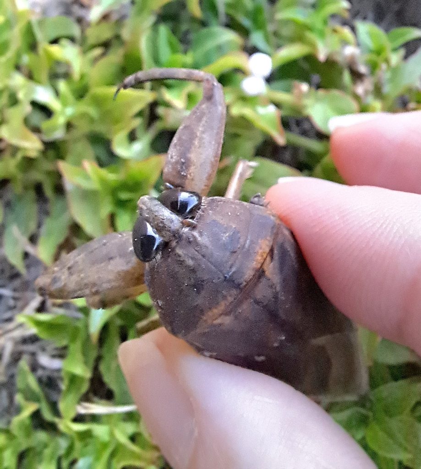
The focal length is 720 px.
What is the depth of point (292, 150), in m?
0.18
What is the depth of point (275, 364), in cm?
12.1
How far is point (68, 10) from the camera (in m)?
0.18
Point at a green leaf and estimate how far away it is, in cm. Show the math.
Pixel: (76, 369)
Opposite edges: (67, 418), (84, 319)
Span in pixels = sqrt((84 - 67)**2 + (418 - 319)**2) = 100 px
Actual span ~ 2.3 cm
Depth = focal length * actual span / span in pixels = 720 * 2.3 / 100 = 16.6 cm
